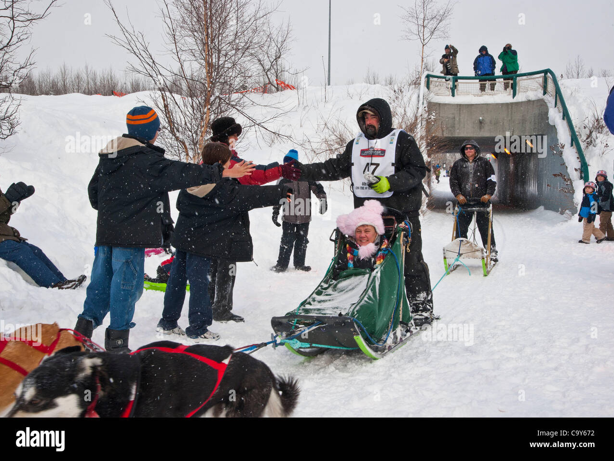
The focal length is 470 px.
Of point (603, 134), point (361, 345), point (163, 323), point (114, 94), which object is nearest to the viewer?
point (361, 345)

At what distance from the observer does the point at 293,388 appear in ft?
7.41

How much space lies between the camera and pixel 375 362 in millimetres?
3295

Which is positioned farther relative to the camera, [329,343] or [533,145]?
[533,145]

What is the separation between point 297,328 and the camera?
307 centimetres

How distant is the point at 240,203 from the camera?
3588mm

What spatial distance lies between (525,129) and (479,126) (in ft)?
4.74

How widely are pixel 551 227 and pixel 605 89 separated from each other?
9.82 m

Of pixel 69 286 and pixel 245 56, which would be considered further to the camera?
pixel 245 56

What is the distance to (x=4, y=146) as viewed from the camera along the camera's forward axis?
10.6 meters

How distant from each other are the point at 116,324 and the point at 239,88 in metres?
5.94

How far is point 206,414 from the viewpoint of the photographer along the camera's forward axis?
76.2 inches

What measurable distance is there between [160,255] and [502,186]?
2119 centimetres

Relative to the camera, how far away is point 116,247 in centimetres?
312

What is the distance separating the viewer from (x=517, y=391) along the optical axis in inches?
108

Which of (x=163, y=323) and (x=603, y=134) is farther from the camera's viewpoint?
(x=603, y=134)

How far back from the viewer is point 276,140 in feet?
50.7

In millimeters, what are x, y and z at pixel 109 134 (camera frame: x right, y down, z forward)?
(-6089, -2955, 14345)

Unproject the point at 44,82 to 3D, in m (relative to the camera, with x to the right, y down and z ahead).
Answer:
(-14.76, -8.31, 26.15)

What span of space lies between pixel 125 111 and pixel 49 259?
1424 centimetres

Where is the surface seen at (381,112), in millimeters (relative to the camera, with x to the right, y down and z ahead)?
(633, -997, 3955)

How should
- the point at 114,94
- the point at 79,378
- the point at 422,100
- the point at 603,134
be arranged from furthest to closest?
the point at 114,94, the point at 422,100, the point at 603,134, the point at 79,378

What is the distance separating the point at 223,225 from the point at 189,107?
17.7 feet
